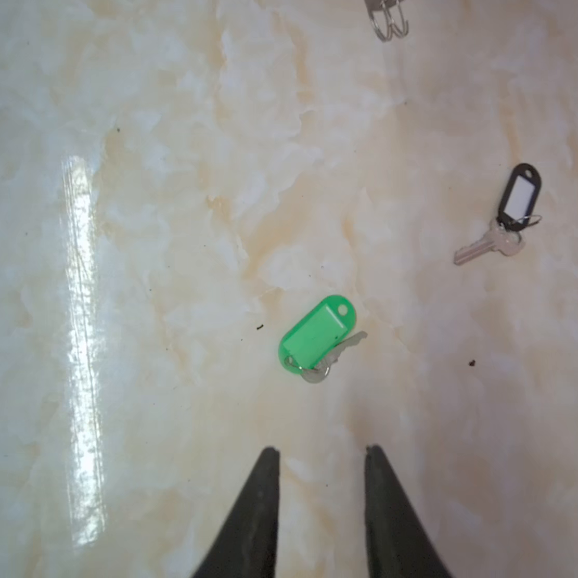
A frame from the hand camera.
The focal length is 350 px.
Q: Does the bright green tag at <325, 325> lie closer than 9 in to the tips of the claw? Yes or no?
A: yes
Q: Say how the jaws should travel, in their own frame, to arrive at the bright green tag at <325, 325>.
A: right 0.2 in, down 1.0 in, forward 3.8 in
